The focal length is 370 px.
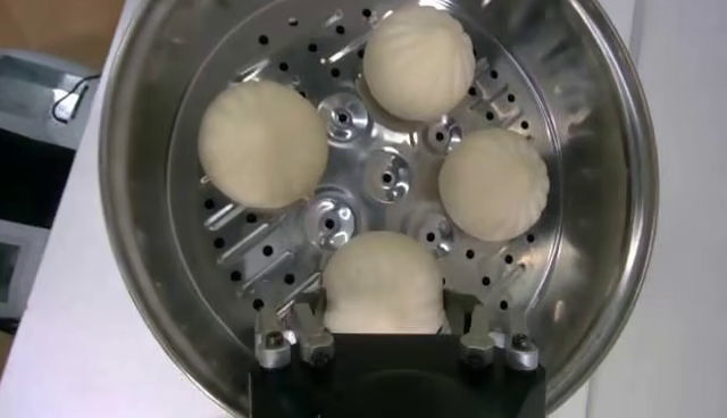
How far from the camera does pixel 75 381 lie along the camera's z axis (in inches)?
13.28

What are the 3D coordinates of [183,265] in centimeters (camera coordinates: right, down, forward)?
(-10.5, 3.1, 21.1)

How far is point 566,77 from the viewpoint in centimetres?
24.3

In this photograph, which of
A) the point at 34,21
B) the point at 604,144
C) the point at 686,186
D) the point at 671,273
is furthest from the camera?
the point at 34,21

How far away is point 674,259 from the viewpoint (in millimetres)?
467

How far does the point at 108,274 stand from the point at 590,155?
41.8cm

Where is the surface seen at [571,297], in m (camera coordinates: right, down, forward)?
(0.128, 0.054, 0.232)

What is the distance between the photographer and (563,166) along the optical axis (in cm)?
25.5

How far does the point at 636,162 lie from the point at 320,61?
209 mm

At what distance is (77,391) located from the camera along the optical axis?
0.34 m

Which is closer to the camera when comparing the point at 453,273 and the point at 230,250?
the point at 230,250

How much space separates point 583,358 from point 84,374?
408mm

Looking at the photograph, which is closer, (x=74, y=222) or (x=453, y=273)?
(x=453, y=273)

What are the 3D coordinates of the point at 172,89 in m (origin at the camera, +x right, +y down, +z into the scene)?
(-0.111, -0.069, 0.210)

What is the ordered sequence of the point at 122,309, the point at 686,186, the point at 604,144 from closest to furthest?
the point at 604,144 < the point at 122,309 < the point at 686,186

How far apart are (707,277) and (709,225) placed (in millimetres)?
69

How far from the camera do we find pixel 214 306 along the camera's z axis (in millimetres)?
218

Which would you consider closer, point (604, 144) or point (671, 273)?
point (604, 144)

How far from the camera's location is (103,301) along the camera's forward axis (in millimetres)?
348

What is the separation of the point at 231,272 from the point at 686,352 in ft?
1.83

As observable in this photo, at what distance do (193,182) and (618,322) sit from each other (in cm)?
25.9

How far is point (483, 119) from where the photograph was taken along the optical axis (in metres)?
0.27

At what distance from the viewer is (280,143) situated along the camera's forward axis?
20.0 cm
